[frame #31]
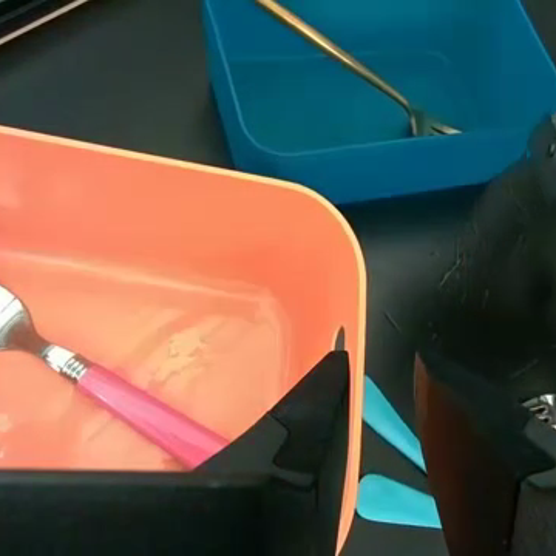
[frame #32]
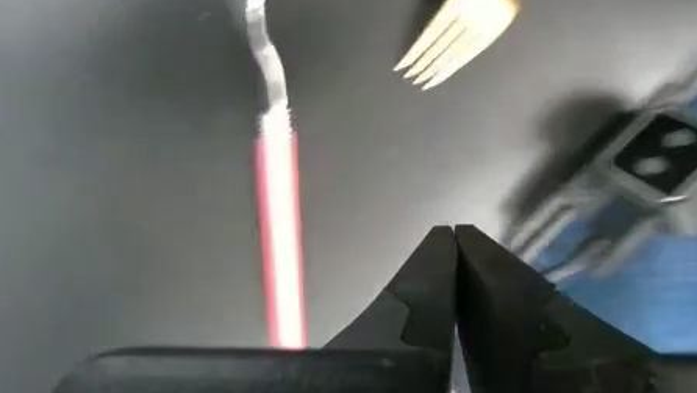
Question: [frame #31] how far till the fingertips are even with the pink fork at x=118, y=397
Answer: approximately 8.7cm

